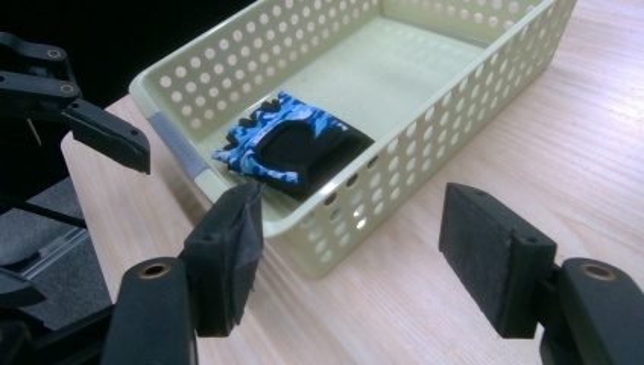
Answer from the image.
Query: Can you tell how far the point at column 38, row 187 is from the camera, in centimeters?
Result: 131.9
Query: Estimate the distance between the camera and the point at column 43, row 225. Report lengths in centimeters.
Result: 132.1
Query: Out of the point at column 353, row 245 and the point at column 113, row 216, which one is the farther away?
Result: point at column 113, row 216
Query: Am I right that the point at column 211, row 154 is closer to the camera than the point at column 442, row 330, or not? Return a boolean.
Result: False
